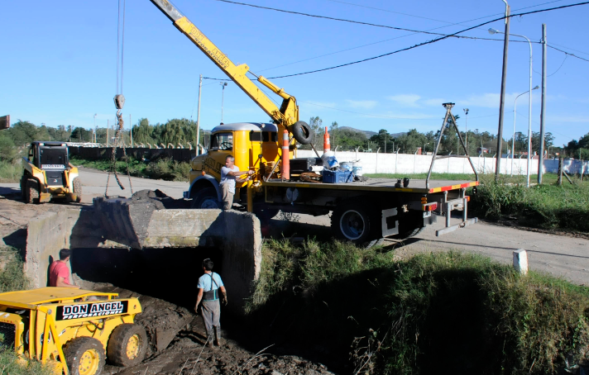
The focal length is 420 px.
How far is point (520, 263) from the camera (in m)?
5.09
